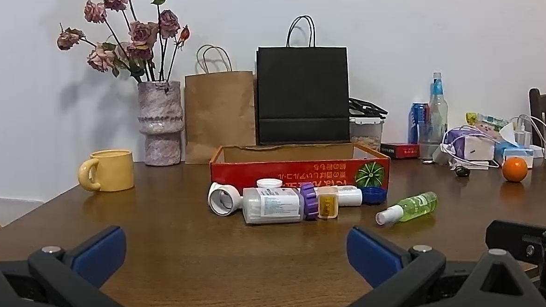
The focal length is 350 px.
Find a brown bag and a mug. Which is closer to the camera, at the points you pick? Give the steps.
Brown bag: pixel (220, 99), depth ~ 99.4 cm
Mug: pixel (108, 170), depth ~ 68.4 cm
Depths: 68.4 < 99.4
Closer: mug
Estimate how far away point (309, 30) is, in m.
1.015
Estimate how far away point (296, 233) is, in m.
0.456
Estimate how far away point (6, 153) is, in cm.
110.6
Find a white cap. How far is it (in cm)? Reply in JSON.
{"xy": [395, 213], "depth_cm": 44.8}
